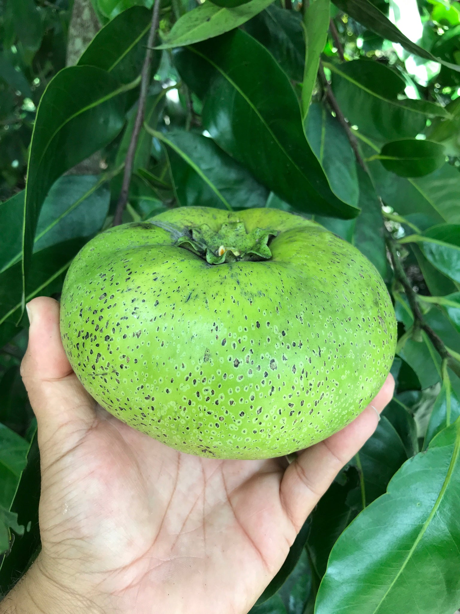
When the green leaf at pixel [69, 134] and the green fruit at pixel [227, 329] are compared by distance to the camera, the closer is the green fruit.
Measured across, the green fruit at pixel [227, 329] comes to twelve centimetres.
